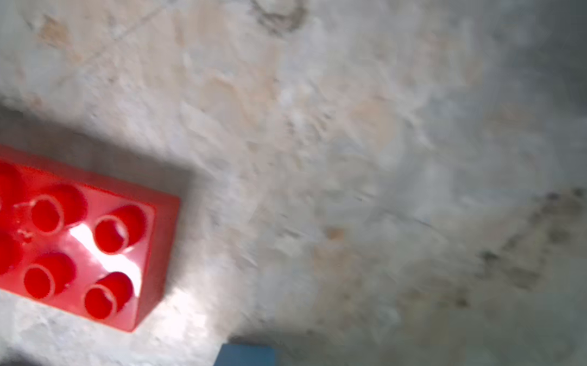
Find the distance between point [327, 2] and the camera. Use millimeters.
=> 94 mm
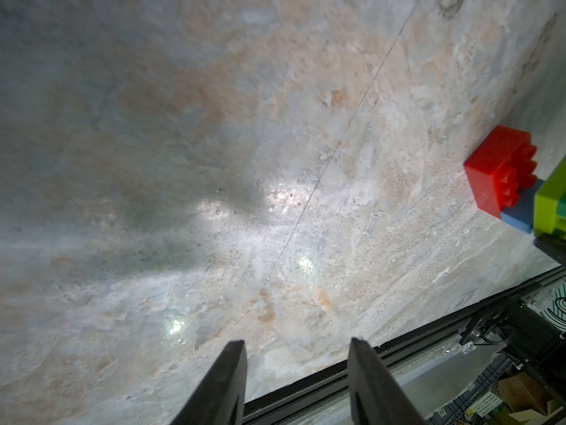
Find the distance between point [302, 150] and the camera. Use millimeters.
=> 105 mm
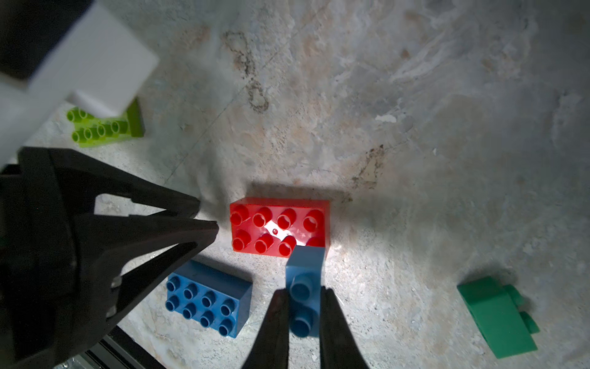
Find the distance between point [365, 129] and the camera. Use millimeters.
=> 121 mm
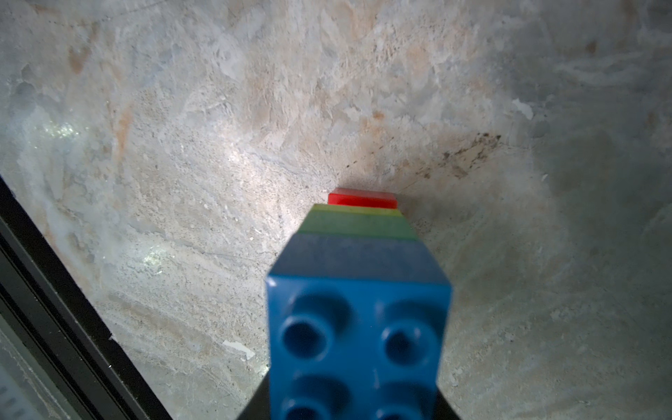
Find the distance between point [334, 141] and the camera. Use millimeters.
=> 118 mm
